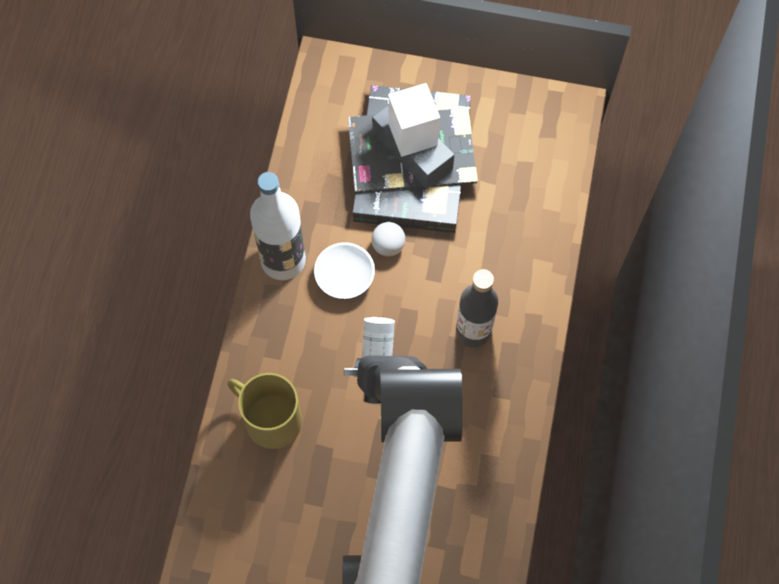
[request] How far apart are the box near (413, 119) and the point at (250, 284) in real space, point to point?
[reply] 0.39m
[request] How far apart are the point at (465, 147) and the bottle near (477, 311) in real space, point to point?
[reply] 0.36m
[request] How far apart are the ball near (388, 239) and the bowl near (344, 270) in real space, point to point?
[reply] 0.10m
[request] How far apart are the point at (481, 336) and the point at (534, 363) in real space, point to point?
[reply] 0.11m
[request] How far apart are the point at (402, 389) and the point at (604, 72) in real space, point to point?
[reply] 0.92m
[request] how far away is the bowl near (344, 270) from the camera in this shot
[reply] 2.20m
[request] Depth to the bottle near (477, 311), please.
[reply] 2.01m
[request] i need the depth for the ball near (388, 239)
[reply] 2.16m
